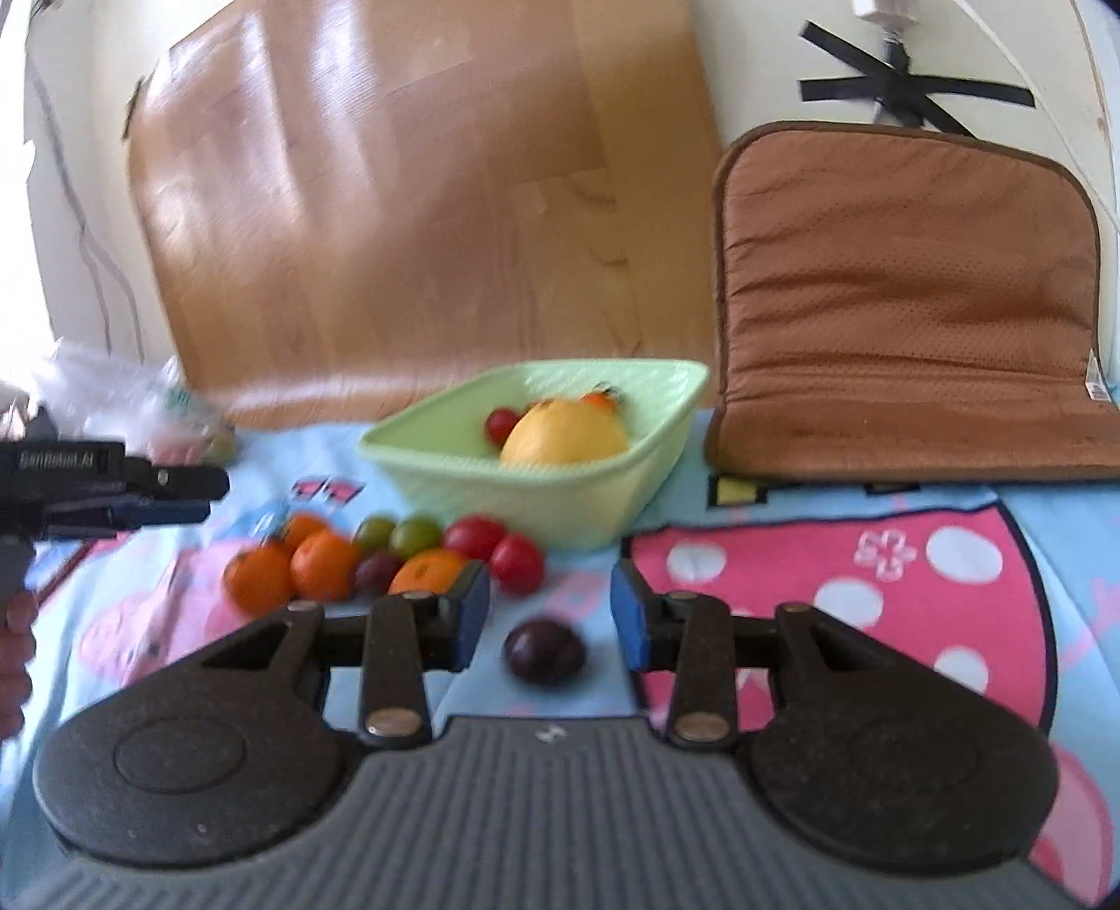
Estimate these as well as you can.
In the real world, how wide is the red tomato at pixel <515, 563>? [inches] Around 1.0 inches, I'd say.
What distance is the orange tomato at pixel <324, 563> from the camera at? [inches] 9.2 inches.
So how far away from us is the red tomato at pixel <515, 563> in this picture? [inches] 8.8 inches, roughly.
